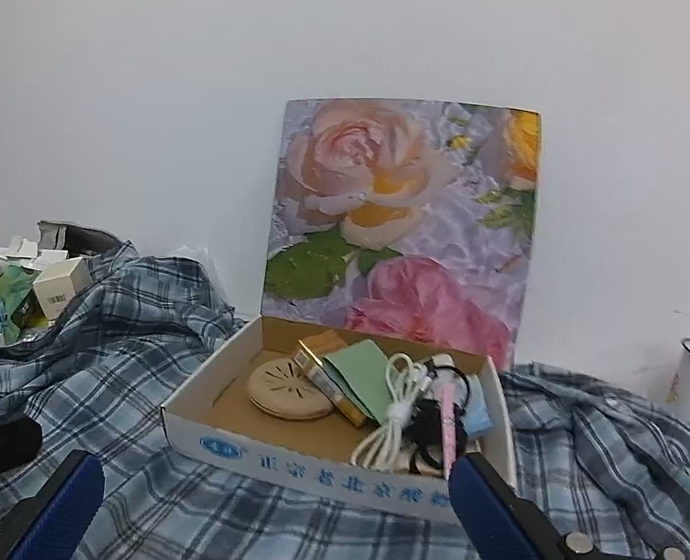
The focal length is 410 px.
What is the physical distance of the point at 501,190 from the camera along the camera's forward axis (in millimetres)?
388

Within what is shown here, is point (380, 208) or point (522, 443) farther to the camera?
point (380, 208)

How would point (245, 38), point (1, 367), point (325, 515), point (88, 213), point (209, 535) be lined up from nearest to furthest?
1. point (209, 535)
2. point (325, 515)
3. point (1, 367)
4. point (245, 38)
5. point (88, 213)

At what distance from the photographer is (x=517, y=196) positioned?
0.38 meters

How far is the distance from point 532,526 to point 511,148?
389mm

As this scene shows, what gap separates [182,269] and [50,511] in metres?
0.46

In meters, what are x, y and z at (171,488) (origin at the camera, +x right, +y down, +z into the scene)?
(-0.112, 0.137, 0.226)

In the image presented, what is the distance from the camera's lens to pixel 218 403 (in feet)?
1.04

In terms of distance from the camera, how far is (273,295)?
472 millimetres

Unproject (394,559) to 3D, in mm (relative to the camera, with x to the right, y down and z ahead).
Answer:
(34, 152, 187)

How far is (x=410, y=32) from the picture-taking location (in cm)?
41.5

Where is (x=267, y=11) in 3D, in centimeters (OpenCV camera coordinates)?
(-8.3, -36.1, 45.1)

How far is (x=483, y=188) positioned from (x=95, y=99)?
611mm

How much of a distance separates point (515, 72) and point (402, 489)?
433 mm

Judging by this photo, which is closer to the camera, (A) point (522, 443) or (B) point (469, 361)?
(A) point (522, 443)

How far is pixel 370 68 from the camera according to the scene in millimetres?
438

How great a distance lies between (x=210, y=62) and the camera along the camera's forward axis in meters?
0.49

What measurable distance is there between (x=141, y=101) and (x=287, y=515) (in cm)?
59.3

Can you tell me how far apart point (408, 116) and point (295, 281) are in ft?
0.74

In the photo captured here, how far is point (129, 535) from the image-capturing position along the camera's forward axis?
0.581 ft

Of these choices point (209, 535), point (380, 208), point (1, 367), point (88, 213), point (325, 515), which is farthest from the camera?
point (88, 213)

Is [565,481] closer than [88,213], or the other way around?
[565,481]

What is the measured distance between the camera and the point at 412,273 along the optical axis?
16.49 inches
